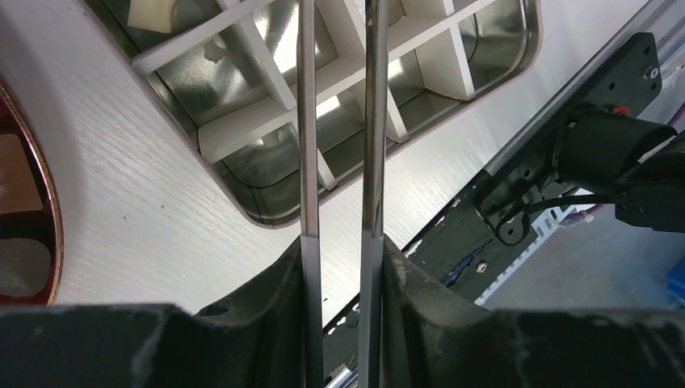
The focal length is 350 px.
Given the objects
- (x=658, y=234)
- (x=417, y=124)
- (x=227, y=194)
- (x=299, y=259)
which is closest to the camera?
(x=299, y=259)

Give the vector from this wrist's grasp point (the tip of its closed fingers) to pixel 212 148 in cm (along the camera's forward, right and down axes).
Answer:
(0.4, -5.8, -3.9)

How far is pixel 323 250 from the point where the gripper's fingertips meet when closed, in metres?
0.112

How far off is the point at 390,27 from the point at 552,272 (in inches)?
13.09

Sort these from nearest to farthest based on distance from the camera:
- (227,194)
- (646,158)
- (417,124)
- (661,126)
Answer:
(227,194)
(417,124)
(646,158)
(661,126)

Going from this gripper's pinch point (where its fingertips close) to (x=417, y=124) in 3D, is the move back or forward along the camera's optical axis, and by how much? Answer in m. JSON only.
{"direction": "forward", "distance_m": 0.042}

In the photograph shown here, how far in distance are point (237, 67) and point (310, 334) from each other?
0.142 m

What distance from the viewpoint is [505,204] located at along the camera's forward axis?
11.78 inches

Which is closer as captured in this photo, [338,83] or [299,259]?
[299,259]

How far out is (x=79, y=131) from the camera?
0.564 ft

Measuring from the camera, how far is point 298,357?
0.320 ft

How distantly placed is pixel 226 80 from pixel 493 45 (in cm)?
15.0

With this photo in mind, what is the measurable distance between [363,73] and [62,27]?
136mm

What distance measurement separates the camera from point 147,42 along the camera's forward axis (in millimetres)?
164

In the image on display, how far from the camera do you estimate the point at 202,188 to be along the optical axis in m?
0.207

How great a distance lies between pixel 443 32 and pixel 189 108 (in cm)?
13.7

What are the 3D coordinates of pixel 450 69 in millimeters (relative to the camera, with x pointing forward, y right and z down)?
(190, 56, -68)

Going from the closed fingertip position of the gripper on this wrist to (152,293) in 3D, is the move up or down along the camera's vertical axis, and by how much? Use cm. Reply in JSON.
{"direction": "down", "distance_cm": 4.4}

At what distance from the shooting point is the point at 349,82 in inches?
6.32

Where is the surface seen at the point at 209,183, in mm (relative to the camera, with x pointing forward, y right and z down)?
(207, -82, -7)

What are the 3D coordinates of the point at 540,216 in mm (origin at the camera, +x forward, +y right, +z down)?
(335, 185, 20)

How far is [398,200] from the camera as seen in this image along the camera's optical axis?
0.266 metres

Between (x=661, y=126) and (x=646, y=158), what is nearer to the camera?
(x=646, y=158)

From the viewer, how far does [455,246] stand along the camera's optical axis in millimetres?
308

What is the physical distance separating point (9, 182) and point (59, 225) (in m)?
0.026

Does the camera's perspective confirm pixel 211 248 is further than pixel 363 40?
Yes

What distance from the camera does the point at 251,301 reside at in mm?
78
